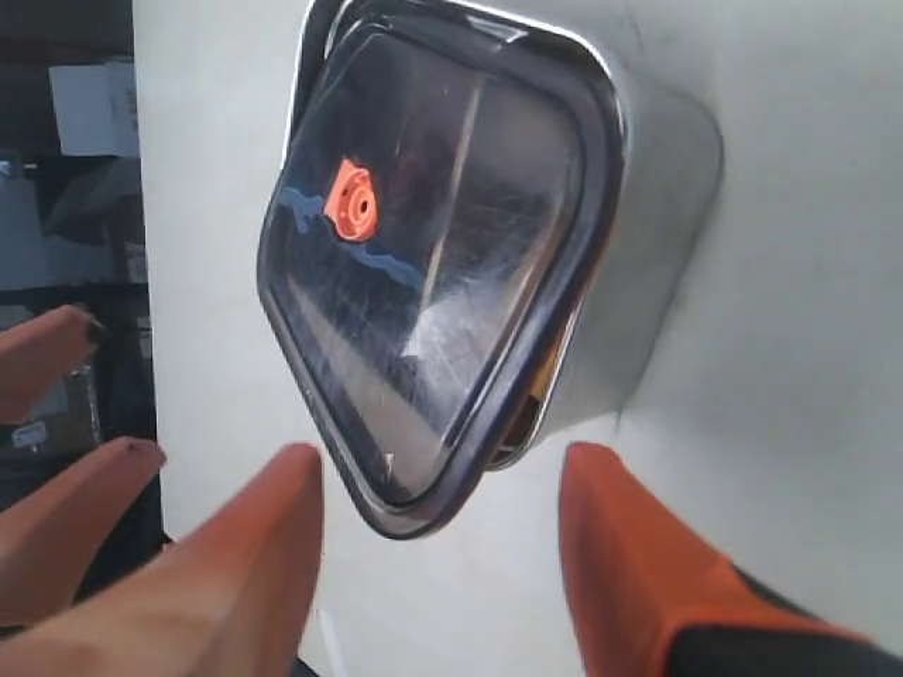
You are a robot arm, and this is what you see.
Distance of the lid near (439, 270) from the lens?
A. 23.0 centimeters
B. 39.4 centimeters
A
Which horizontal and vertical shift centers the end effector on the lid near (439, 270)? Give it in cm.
0.1 centimeters to the left, then 0.4 centimeters up
